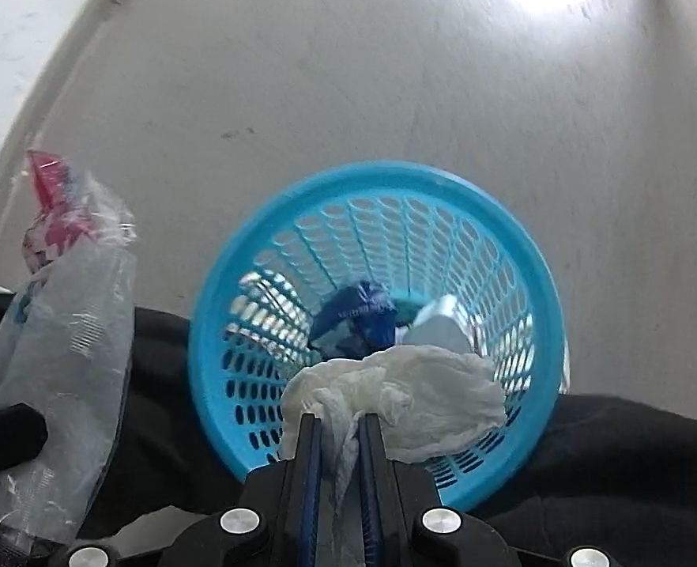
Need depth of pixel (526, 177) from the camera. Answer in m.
Somewhere near 0.620 meters.
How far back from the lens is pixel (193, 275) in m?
The depth is 0.655 meters.
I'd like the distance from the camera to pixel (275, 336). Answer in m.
It's 0.463 meters away.
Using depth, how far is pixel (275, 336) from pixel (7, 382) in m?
Just about 0.337 meters.
